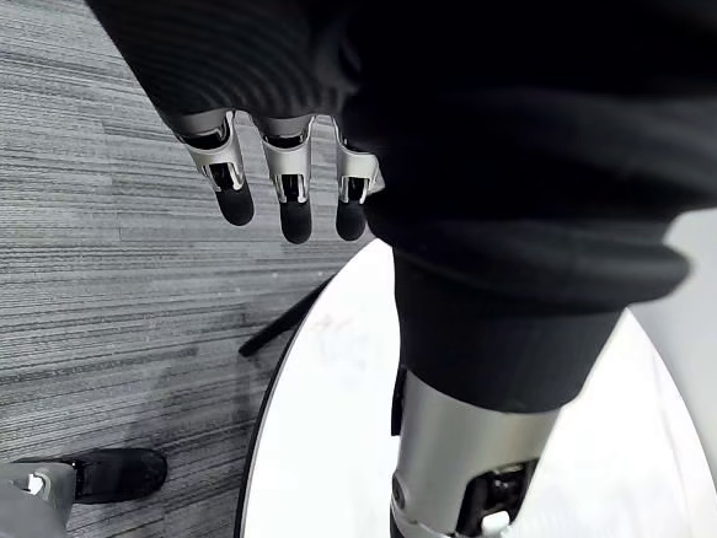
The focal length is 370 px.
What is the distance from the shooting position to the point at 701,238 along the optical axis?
63.8 cm

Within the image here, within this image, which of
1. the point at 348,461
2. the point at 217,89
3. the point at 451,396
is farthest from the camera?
the point at 348,461

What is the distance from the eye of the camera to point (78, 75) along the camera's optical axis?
27.84 inches

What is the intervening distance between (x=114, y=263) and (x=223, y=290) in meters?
0.173

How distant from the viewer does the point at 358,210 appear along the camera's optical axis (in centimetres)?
18.4

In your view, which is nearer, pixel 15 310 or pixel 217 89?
pixel 217 89

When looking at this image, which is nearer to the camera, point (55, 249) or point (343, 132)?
point (343, 132)

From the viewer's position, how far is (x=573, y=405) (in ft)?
1.549

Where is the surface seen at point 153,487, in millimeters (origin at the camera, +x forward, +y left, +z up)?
(535, 298, -317)

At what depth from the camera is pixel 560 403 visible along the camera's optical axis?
6.1 centimetres

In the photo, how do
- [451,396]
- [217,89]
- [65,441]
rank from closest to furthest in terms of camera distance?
[451,396]
[217,89]
[65,441]

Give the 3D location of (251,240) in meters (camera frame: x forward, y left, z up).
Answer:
(0.762, 0.217, 0.058)

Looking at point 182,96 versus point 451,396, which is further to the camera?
point 182,96

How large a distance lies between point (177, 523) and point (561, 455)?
54.5 cm

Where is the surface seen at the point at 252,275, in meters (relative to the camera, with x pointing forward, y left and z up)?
(0.736, 0.208, -0.014)

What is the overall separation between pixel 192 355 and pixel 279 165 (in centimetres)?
55.9

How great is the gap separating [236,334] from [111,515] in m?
0.305

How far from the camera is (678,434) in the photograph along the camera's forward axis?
0.581m

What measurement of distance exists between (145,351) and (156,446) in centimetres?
14.6

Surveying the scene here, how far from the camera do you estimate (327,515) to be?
0.268 meters

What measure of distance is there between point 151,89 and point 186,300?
621mm

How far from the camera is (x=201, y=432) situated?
59.8 centimetres

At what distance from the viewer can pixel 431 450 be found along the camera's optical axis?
6.8cm
